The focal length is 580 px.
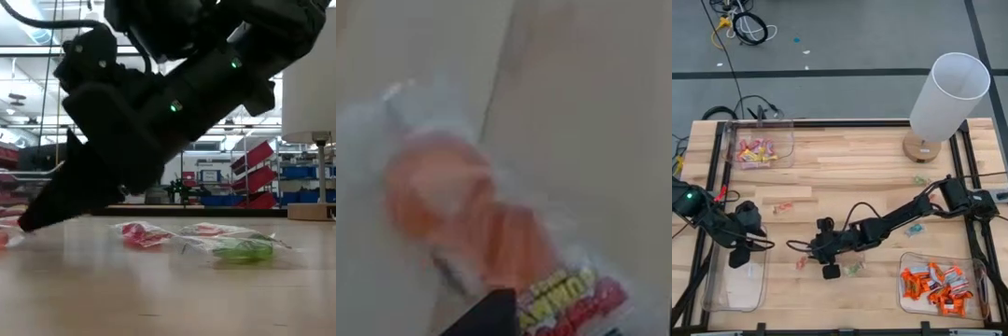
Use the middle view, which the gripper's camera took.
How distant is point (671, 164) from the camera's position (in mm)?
145

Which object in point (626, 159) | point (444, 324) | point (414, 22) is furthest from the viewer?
point (414, 22)

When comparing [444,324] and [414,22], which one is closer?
[444,324]

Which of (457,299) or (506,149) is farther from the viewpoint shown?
(506,149)

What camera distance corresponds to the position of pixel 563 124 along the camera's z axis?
152 mm

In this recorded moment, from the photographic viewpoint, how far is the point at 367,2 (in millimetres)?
179

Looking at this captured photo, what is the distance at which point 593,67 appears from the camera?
16.4 cm

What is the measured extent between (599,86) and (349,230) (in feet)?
0.248

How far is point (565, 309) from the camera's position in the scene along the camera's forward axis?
0.118 meters

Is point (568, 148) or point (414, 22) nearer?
point (568, 148)

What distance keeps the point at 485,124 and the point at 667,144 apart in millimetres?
47

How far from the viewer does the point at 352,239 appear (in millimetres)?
133

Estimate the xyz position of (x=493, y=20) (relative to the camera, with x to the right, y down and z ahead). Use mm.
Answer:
(-3, -43, 175)

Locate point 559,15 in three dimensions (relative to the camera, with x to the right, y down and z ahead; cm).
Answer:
(1.7, -4.5, 17.6)

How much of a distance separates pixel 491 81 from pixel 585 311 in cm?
7.1

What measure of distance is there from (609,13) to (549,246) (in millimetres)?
82

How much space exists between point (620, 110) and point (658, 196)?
0.028 m

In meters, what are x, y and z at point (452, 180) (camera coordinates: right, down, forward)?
(-0.012, 0.003, 0.141)

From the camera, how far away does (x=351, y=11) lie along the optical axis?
0.580 ft

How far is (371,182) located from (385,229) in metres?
0.014

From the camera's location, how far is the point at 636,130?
15.1 cm

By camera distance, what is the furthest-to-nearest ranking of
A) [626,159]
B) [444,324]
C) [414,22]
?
[414,22] → [626,159] → [444,324]

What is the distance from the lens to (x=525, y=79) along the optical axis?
16.1cm
